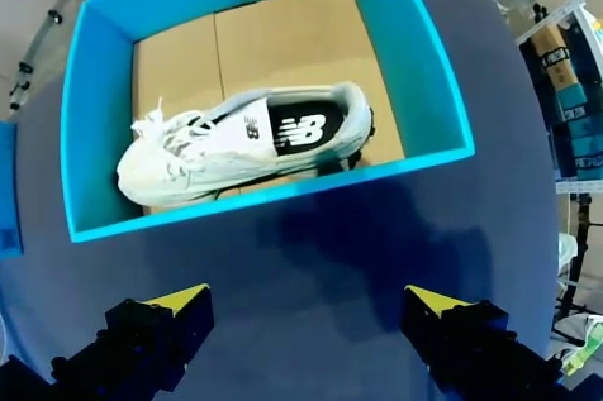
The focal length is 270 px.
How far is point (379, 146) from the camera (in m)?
0.322
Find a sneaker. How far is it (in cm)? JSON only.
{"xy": [241, 142], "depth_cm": 21.9}
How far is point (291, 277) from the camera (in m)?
0.319
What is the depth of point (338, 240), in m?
0.321
